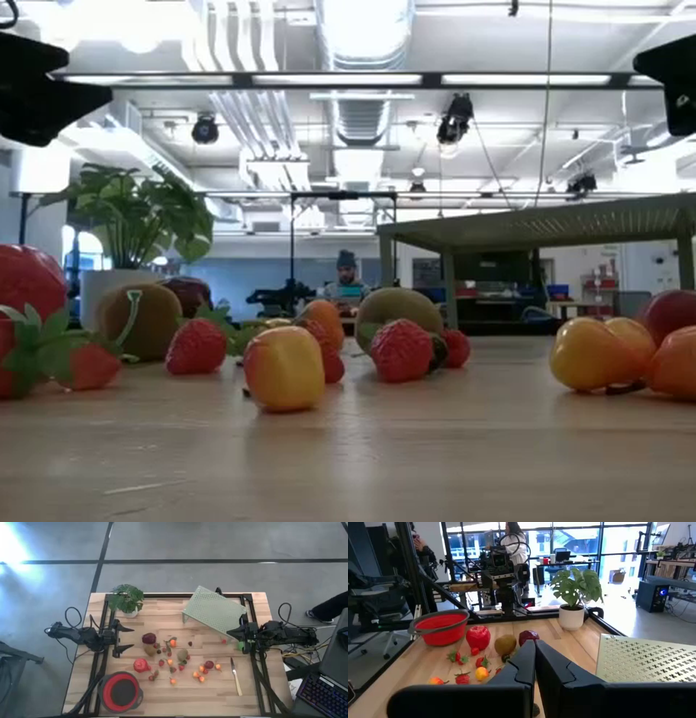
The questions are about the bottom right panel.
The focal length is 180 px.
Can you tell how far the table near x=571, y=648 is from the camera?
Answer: 0.56 meters
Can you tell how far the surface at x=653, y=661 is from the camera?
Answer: 0.26 meters
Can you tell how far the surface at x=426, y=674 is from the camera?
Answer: 0.47 meters
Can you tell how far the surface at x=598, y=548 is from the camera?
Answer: 4.02 meters
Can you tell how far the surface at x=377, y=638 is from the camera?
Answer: 2.73 meters
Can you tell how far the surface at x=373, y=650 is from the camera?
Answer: 2.39 meters
